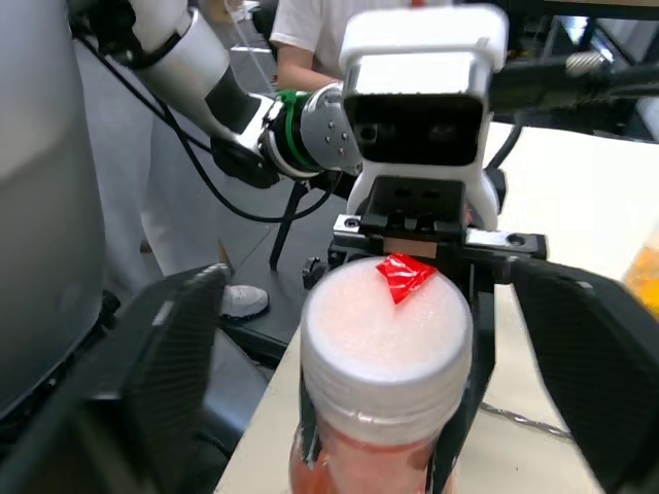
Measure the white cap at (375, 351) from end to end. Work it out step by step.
Real size: about 3.5 cm
Edges: (301, 351), (471, 351)
Apparent size = 471 - 301 = 170 px
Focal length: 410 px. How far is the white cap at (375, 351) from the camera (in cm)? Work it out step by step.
Depth = focal length * real size / apparent size = 410 * 3.5 / 170 = 8.4 cm
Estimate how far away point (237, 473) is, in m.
0.24
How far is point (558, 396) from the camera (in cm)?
8.0
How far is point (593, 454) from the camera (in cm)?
7.1
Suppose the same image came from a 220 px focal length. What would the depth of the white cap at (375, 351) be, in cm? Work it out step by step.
Depth = focal length * real size / apparent size = 220 * 3.5 / 170 = 4.5 cm
